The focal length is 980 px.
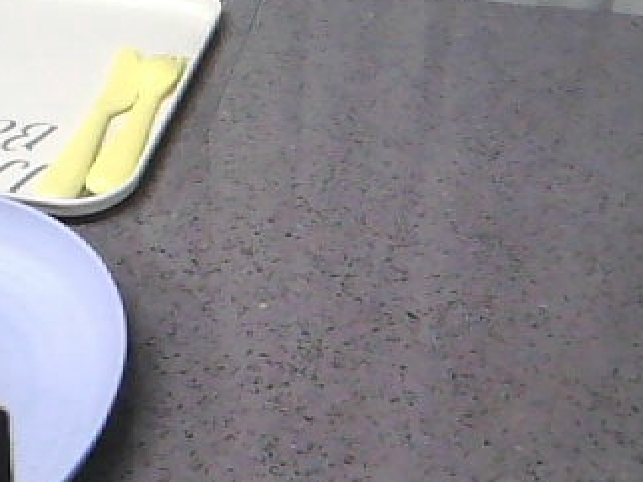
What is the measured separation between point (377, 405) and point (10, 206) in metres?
0.185

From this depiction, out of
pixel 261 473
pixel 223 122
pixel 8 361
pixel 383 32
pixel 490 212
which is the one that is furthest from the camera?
pixel 383 32

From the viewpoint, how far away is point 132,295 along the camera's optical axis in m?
0.445

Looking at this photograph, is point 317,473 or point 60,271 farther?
point 60,271

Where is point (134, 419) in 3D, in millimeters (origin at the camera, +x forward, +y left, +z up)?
(389, 73, -69)

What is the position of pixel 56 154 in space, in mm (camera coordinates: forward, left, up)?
(522, 142, 46)

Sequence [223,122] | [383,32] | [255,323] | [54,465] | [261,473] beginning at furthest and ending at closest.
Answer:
[383,32] → [223,122] → [255,323] → [261,473] → [54,465]

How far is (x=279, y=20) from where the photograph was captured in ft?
2.214

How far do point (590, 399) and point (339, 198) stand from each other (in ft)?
0.549

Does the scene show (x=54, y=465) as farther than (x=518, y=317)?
No

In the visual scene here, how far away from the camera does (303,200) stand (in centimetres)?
51.0

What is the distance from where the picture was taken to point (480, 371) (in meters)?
0.421

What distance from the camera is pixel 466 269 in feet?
1.556

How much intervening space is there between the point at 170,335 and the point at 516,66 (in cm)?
33.0

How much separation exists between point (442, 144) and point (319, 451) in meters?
0.237

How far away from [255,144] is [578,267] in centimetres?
18.8

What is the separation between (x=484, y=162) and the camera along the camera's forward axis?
1.805 feet

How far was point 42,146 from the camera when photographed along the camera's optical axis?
20.80 inches

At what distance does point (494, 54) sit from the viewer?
2.147 feet

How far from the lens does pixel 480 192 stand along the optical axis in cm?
52.7

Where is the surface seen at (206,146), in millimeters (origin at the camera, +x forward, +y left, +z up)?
(545, 65, 53)

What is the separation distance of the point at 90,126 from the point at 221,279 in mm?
143
